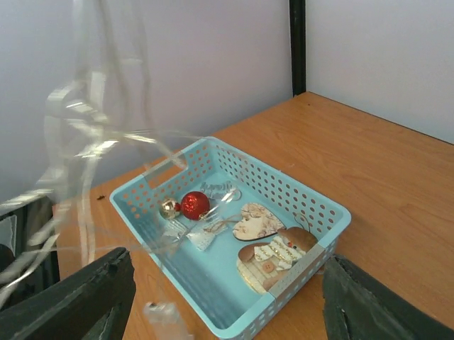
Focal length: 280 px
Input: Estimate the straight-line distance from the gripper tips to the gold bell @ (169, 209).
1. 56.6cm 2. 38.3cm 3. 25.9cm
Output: 2.
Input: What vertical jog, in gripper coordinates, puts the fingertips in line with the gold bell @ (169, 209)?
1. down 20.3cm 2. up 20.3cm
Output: 1.
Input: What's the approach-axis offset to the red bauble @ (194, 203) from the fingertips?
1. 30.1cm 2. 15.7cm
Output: 1.
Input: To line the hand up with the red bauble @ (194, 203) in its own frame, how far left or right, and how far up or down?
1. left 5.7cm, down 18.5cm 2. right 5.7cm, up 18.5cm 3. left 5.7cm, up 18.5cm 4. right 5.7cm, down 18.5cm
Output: 1.
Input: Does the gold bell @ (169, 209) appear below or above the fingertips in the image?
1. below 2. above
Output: 2.
